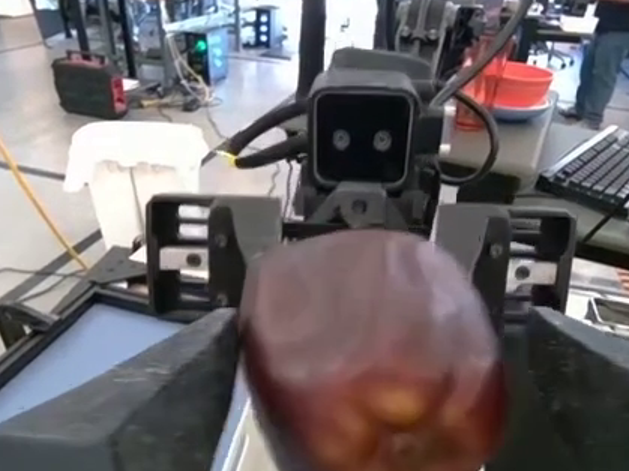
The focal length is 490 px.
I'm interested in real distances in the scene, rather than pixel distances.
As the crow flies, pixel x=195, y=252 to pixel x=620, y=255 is 689mm.
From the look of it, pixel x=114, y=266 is 672mm from the camera.
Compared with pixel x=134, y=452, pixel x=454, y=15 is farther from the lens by 325mm.
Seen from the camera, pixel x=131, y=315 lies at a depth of 616mm.
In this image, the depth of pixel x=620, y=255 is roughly 687mm.
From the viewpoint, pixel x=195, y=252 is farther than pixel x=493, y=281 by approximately 39mm.
